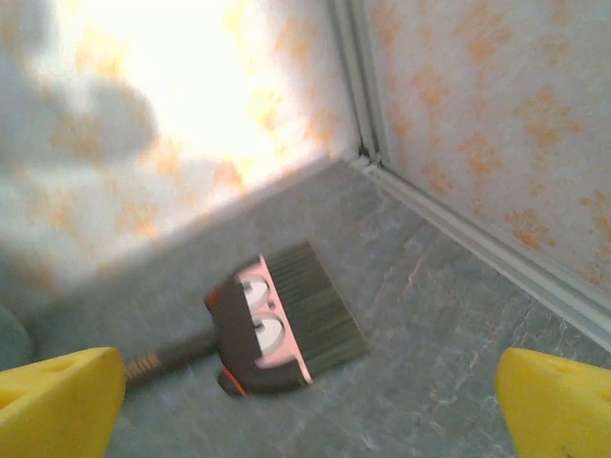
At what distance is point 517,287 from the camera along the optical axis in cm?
30.3

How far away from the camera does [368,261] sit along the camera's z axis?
14.53 inches

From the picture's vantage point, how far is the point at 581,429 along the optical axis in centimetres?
6.5

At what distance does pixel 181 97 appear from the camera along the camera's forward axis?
44.7cm

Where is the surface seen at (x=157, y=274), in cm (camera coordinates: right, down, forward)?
(-18.4, 5.8, 44.9)

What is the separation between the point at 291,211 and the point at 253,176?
10.0 cm

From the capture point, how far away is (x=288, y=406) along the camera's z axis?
0.279 metres

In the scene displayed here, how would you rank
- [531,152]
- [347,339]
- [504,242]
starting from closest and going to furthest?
1. [347,339]
2. [531,152]
3. [504,242]

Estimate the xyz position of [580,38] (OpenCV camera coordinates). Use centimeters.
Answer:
(18.2, -12.6, 24.9)

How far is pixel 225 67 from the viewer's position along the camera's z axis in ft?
1.477

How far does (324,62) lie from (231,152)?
0.173 m

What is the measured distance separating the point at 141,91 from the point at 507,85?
0.379m

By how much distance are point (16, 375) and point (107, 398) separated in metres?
0.020

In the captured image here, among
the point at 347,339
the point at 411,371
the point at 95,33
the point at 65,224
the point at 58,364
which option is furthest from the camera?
the point at 65,224

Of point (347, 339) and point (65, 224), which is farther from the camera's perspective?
point (65, 224)

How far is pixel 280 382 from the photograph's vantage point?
283 millimetres

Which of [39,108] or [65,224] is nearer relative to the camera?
[39,108]

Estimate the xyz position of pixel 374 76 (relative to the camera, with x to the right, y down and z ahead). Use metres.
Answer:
(0.087, -0.199, 0.496)

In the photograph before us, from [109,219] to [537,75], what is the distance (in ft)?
1.604

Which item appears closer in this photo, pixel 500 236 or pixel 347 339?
pixel 347 339

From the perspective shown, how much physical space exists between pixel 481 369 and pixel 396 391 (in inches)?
2.43

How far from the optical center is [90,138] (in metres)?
0.426

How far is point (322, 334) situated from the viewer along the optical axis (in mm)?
309
